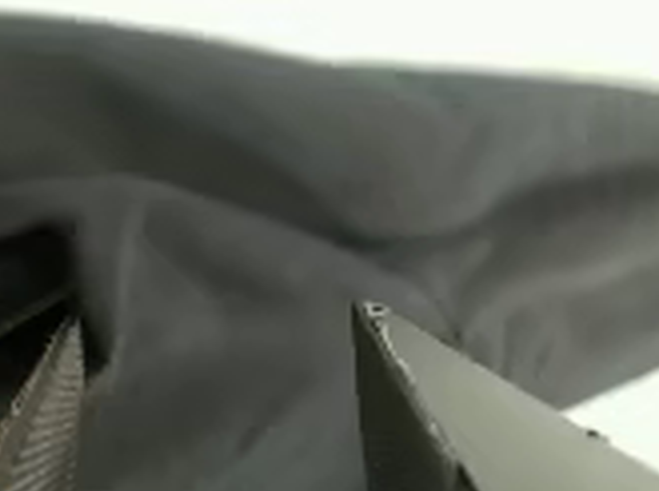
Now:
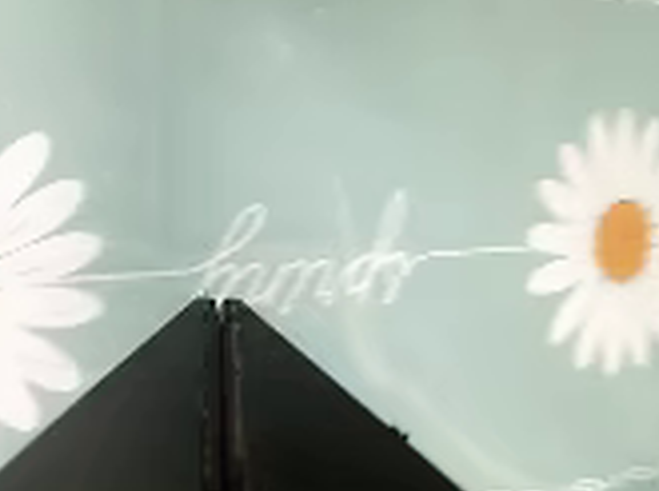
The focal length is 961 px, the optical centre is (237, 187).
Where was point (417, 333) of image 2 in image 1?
out of view
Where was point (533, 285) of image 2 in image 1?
out of view
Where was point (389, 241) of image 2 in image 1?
out of view
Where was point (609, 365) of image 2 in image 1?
out of view
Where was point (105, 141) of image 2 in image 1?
out of view
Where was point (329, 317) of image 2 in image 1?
out of view
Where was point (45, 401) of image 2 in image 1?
out of view
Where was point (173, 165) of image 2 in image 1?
out of view
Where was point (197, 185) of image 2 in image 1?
out of view
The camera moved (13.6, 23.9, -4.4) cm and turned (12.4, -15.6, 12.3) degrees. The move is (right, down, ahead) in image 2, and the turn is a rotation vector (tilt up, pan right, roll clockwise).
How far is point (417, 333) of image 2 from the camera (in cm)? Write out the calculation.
Match in image 1: out of view, so can't triangulate
Depth by eye ≈ 38.7 cm
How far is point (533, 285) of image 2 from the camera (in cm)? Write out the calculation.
Match in image 1: out of view, so can't triangulate
Depth by eye ≈ 41.8 cm
